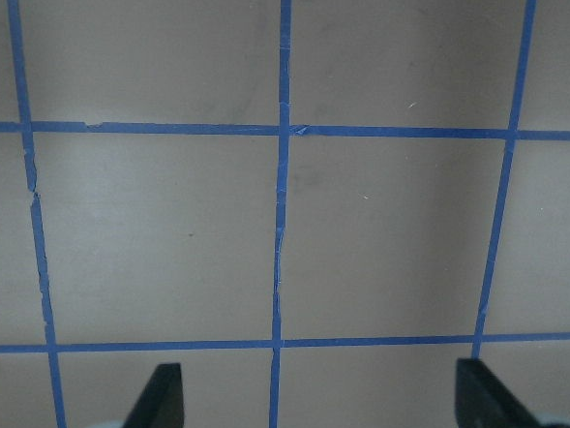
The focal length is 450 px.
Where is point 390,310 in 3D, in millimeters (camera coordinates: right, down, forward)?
(118, 108, 507)

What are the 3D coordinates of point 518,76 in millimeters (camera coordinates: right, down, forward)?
(232, -136, 446)

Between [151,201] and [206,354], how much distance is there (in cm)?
18.3

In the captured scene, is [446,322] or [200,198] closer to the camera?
[200,198]

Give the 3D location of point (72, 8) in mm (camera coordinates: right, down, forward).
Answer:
(-188, -182, 393)

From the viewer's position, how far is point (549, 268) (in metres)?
0.510

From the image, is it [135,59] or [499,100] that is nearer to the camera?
[135,59]

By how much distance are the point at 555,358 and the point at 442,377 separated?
0.462 feet

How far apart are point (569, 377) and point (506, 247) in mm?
205

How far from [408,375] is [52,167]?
1.477 feet

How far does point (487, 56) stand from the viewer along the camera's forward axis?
17.23 inches

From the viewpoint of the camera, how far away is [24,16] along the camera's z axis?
1.284ft

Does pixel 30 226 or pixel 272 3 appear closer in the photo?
pixel 272 3

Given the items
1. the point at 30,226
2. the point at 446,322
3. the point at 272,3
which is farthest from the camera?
the point at 446,322

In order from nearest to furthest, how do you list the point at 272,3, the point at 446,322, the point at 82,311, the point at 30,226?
the point at 272,3 → the point at 30,226 → the point at 82,311 → the point at 446,322

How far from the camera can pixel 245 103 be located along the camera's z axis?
430 mm

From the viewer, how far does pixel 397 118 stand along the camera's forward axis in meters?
0.447

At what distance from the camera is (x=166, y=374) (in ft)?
0.449

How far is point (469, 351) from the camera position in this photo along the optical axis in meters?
0.531

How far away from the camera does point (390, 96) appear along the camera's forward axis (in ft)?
1.445

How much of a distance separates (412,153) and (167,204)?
0.831ft

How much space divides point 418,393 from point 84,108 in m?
0.484

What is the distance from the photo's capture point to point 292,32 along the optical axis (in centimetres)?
41.6
